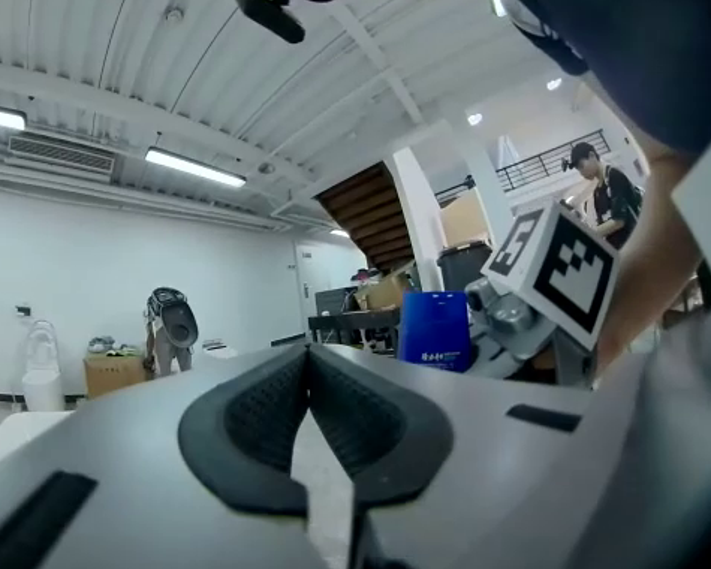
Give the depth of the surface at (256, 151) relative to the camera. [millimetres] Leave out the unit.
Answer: 2029
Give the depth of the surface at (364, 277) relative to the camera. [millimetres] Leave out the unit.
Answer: 3368
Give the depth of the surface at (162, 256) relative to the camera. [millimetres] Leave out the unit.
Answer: 2312
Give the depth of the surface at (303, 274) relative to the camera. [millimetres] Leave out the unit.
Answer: 4594
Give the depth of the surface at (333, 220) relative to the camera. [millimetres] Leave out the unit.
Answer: 4522
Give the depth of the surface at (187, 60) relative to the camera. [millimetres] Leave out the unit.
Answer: 813
